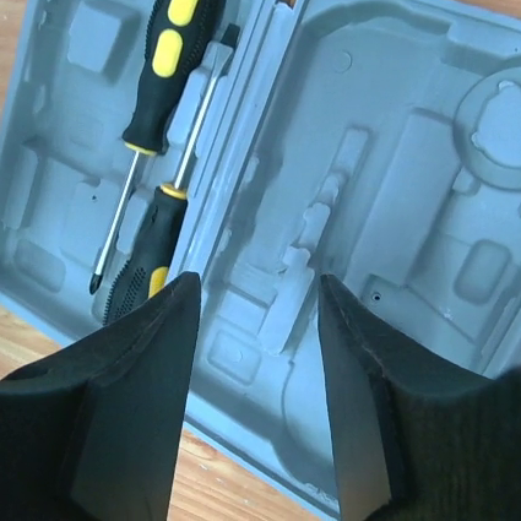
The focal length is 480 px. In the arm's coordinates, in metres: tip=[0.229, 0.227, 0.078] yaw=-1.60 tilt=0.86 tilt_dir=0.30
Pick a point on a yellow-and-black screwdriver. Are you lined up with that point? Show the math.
Yellow-and-black screwdriver: at (190, 0)
Going straight down, the gripper lands at: (303, 264)
Offset right in the image ~ -0.044 m
Offset up in the image ~ 0.106 m
Image right, in the arm's axes = (cos(yaw), sin(yaw)) = (cos(-1.60), sin(-1.60)) = (-0.029, -1.000)
Image up, in the arm's axes = (-sin(yaw), cos(yaw)) = (1.000, -0.029)
Move = offset right * image right + offset up * image up = -0.044 * (-0.029, -1.000) + 0.106 * (1.000, -0.029) = (0.107, 0.041) m
Target = tip + move = (0.229, 0.227) + (0.107, 0.041) = (0.336, 0.268) m
Length of the move = sqrt(0.107**2 + 0.041**2) = 0.115 m
Lined up (within 0.02 m)? 0.115 >= 0.02, so no
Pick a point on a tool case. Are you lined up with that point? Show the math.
Tool case: at (411, 144)
Going straight down, the gripper lands at: (303, 264)
Offset right in the image ~ 0.042 m
Offset up in the image ~ 0.047 m
Image right, in the arm's axes = (cos(yaw), sin(yaw)) = (cos(-1.60), sin(-1.60)) = (-0.029, -1.000)
Image up, in the arm's axes = (-sin(yaw), cos(yaw)) = (1.000, -0.029)
Move = offset right * image right + offset up * image up = 0.042 * (-0.029, -1.000) + 0.047 * (1.000, -0.029) = (0.046, -0.043) m
Target = tip + move = (0.229, 0.227) + (0.046, -0.043) = (0.275, 0.184) m
Length of the move = sqrt(0.046**2 + (-0.043)**2) = 0.063 m
Lined up (within 0.02 m)? 0.063 >= 0.02, so no
